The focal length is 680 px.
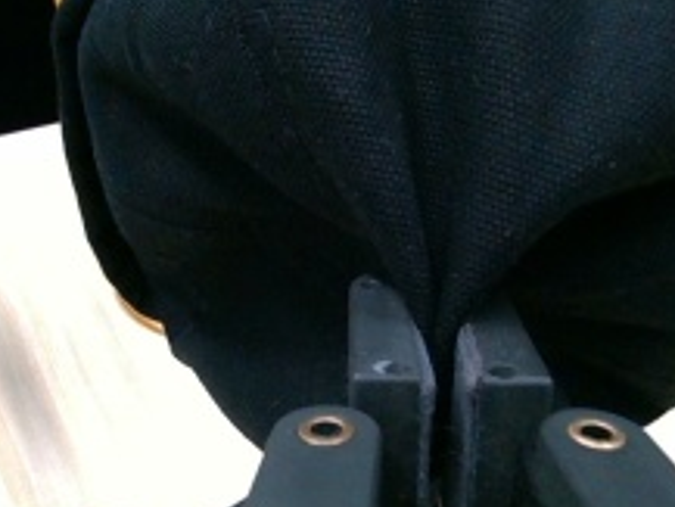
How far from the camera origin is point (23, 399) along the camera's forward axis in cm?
36.3

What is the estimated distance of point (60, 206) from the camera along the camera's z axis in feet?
1.706

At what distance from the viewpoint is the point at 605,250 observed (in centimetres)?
9.8

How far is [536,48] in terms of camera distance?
0.080m

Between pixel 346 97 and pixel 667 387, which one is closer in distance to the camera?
pixel 346 97

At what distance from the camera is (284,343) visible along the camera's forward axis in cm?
12.6

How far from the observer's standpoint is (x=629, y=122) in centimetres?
8.0

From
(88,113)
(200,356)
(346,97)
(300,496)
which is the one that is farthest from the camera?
(200,356)

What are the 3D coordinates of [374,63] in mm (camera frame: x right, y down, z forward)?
(5, -23, 81)

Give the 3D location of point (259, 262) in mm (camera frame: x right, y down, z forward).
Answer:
(-13, 2, 119)

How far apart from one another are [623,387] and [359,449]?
78mm

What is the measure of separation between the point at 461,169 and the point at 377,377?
0.028 meters

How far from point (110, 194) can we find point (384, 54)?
0.214 feet

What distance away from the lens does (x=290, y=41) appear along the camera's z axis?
7.9 cm

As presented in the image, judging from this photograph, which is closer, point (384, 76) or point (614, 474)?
point (614, 474)

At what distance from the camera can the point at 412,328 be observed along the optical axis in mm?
86

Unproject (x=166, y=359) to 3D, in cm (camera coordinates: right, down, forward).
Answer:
(-9.7, 6.0, 38.7)

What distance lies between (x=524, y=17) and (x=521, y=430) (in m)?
0.048

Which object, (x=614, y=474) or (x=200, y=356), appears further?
(x=200, y=356)

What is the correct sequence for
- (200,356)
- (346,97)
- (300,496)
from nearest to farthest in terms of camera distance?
(300,496), (346,97), (200,356)

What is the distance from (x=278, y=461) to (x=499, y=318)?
3.6 cm

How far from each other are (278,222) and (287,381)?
0.110 feet

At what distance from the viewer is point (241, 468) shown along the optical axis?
326 millimetres
